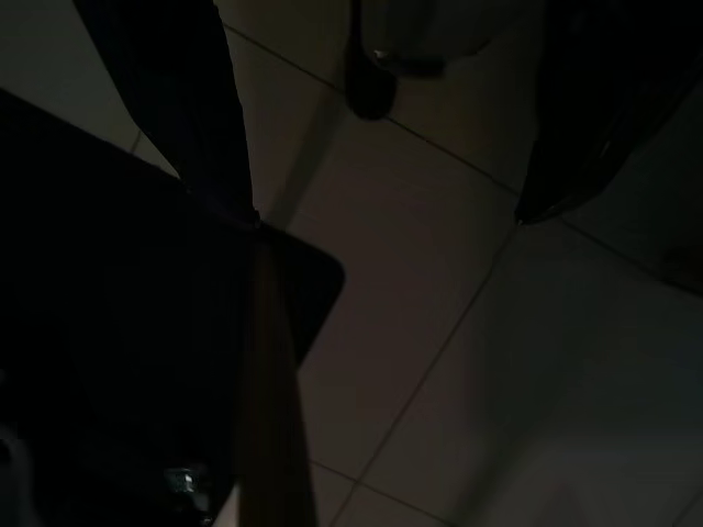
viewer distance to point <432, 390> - 30 inches
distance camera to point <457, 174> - 26 inches
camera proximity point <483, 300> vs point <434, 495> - point <483, 300>
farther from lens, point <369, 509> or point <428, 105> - point <369, 509>
